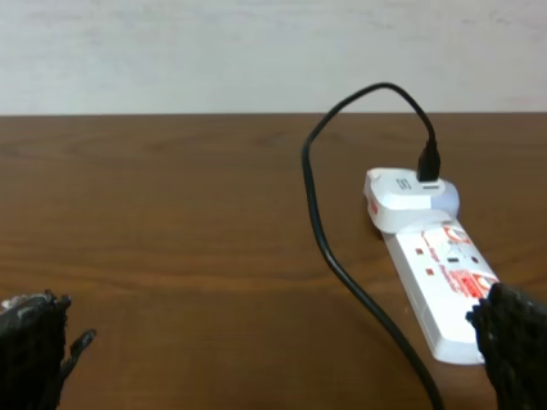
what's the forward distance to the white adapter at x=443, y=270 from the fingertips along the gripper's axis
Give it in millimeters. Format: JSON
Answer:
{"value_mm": 179}
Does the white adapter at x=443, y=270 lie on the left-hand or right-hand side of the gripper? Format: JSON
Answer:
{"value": "right"}
